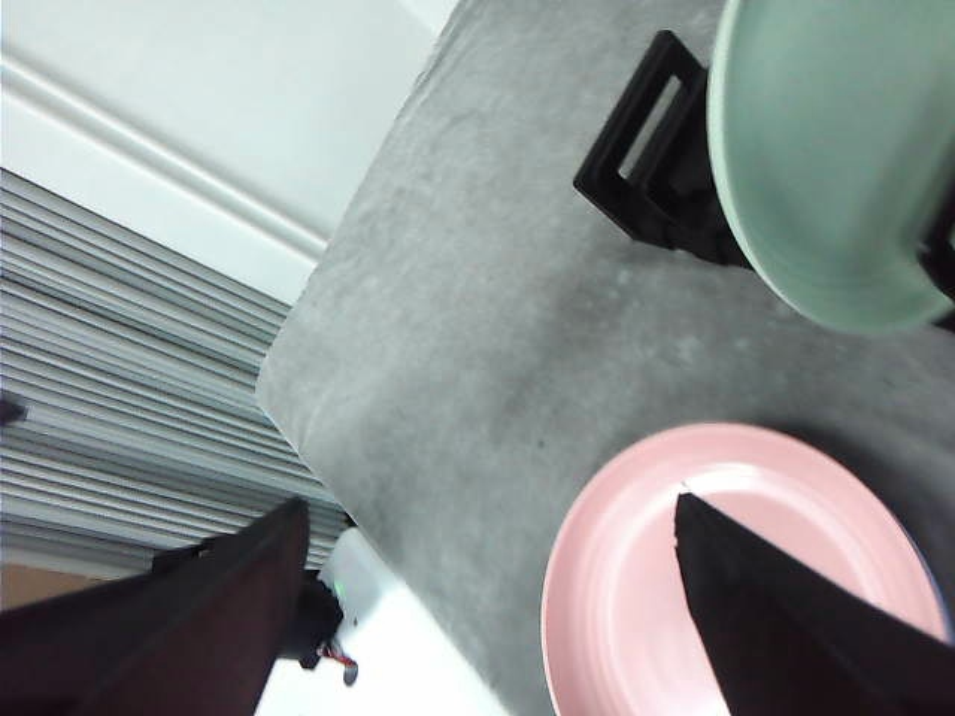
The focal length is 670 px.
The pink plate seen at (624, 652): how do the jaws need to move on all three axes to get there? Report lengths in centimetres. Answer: right by 7.6 cm, down by 22.3 cm, forward by 19.1 cm
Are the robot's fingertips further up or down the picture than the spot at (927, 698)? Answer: up
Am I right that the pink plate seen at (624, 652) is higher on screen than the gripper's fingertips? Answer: no
